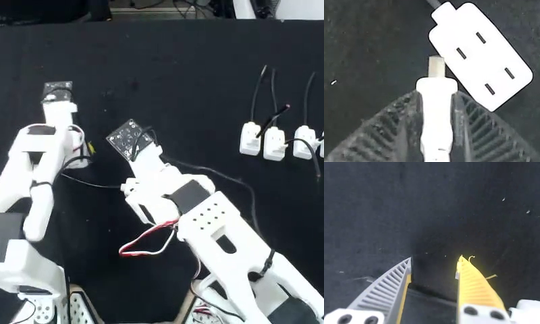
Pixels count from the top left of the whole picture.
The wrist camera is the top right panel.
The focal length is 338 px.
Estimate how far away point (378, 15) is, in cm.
17.8
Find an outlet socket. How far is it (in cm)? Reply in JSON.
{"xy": [481, 55], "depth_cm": 16.1}
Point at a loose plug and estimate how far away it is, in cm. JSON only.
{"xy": [435, 128], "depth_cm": 12.3}
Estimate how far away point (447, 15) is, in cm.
16.5
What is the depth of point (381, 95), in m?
0.179
